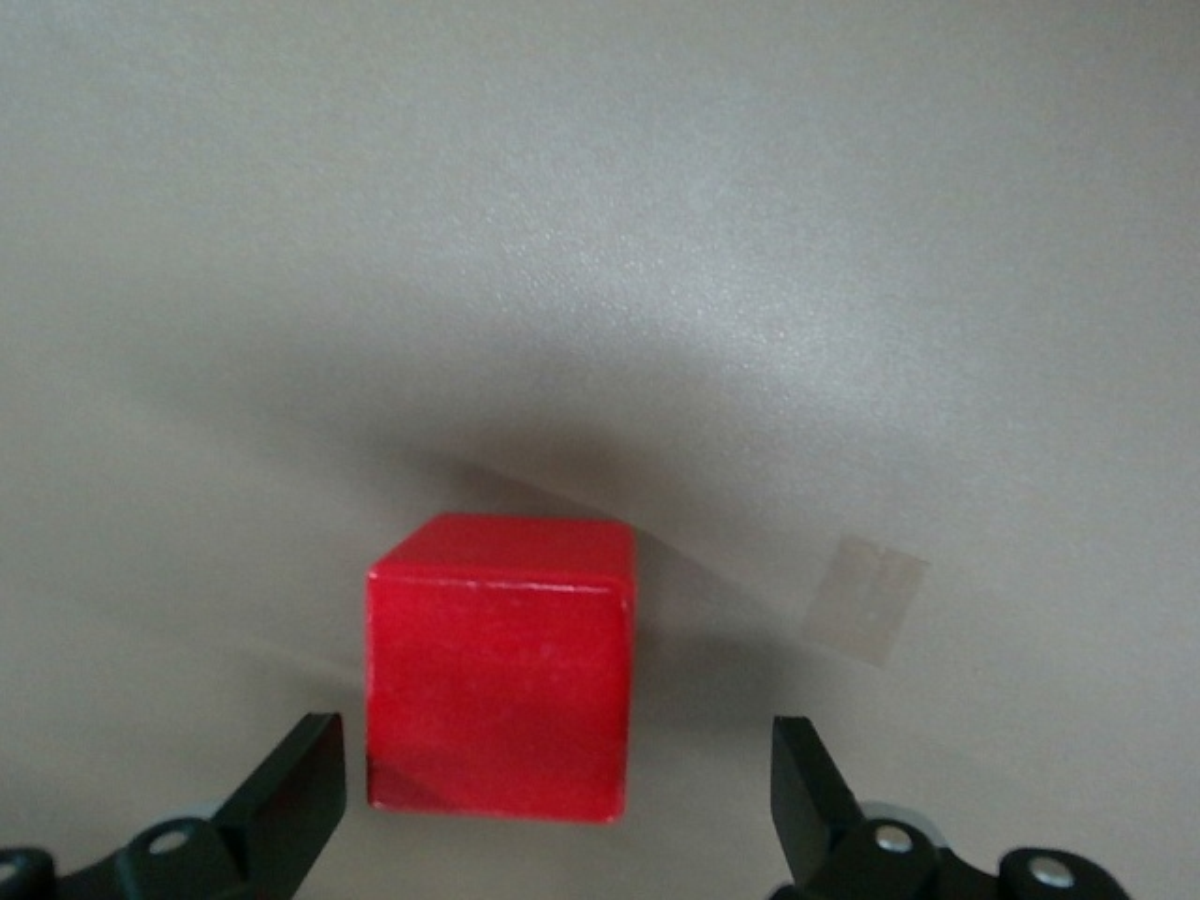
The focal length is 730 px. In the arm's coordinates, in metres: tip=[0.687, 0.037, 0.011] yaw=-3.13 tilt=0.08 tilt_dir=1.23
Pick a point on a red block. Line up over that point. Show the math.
Red block: pixel (499, 666)
Spot straight below the gripper: (560, 732)
Error right in the picture ≈ -0.008 m
Error up in the picture ≈ 0.029 m
Picture right, in the arm's axes = (cos(yaw), sin(yaw)) = (cos(-3.13), sin(-3.13)) = (-1.000, -0.012)
Picture up, in the arm's axes = (-sin(yaw), cos(yaw)) = (0.012, -1.000)
Move = error right · picture right + error up · picture up = -0.008 · (-1.000, -0.012) + 0.029 · (0.012, -1.000) = (0.008, -0.029) m
New position = tip + move = (0.687, 0.037) + (0.008, -0.029) = (0.695, 0.008) m
Distance to move = √(0.008² + (-0.029)²) = 0.030 m
Already lined up (within 0.02 m)? 0.030 ≥ 0.02, so no
